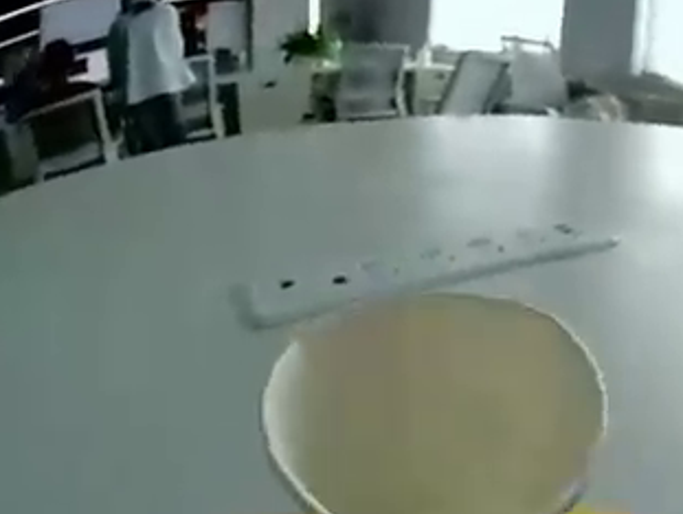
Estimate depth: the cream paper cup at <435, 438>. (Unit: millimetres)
105 mm
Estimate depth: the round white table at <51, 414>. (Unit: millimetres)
198 mm
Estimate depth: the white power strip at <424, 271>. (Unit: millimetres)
305 mm
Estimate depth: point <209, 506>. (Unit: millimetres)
150 mm
